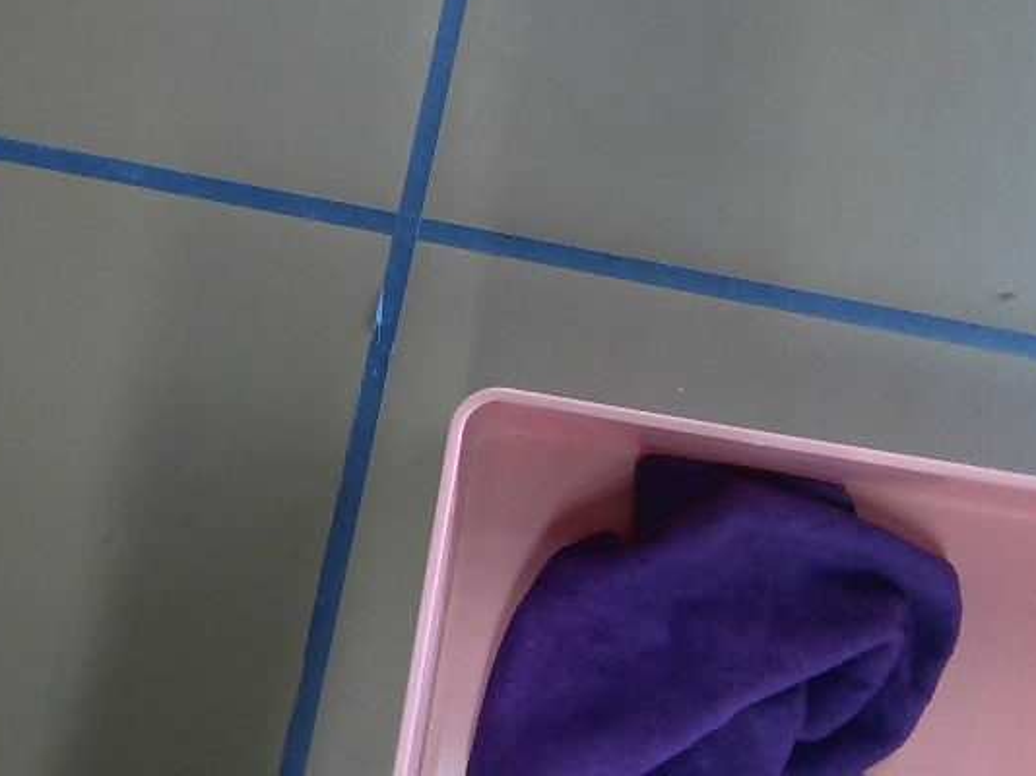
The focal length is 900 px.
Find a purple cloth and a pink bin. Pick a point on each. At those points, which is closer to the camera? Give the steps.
Purple cloth: at (769, 635), depth ≈ 34.0 cm
Pink bin: at (536, 464), depth ≈ 37.6 cm
Depths: 34.0 < 37.6
Closer to the camera: purple cloth
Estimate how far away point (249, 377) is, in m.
0.383
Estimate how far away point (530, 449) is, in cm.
37.7
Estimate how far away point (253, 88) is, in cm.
40.0
